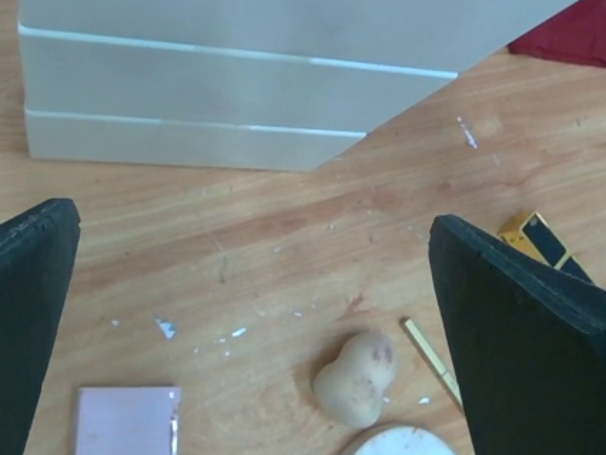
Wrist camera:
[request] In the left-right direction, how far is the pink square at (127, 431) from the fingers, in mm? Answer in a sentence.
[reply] The left/right gap between the gripper fingers and the pink square at (127, 431) measures 64 millimeters to the left.
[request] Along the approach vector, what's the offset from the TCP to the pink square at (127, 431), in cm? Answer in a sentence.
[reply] The axial distance from the jaws to the pink square at (127, 431) is 0.6 centimeters.
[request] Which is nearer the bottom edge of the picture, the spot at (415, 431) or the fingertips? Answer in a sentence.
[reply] The spot at (415, 431) is nearer the bottom of the picture than the fingertips.
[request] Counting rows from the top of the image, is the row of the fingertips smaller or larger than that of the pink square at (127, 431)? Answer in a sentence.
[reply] The row number is smaller for the fingertips.
